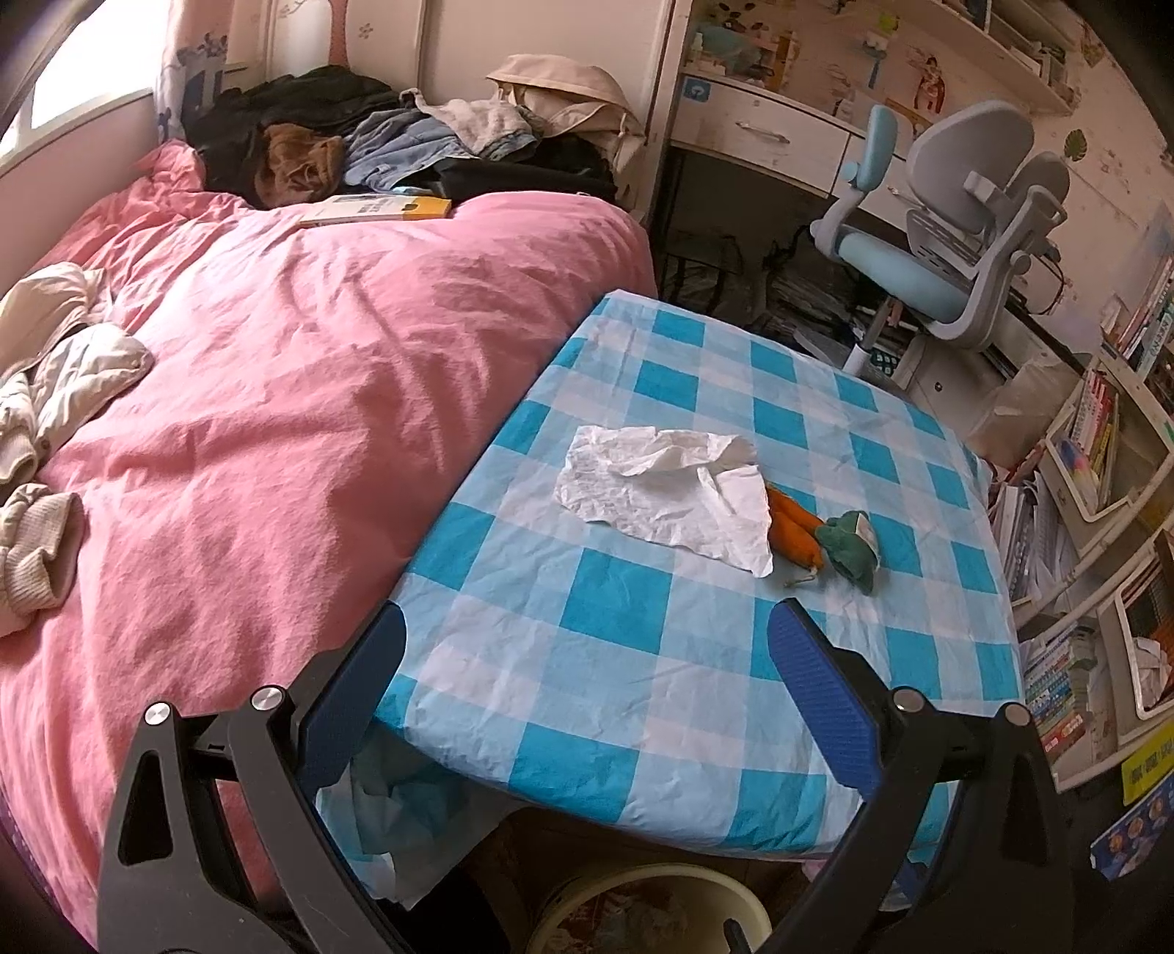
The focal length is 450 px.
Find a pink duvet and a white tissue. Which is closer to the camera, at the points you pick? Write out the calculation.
Pink duvet: at (332, 379), depth ≈ 26.2 cm
White tissue: at (674, 488), depth ≈ 30.8 cm
Comparison: 26.2 < 30.8
Closer: pink duvet
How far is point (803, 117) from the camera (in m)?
0.69
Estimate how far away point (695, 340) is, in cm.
45.5
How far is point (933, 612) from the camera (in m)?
0.27
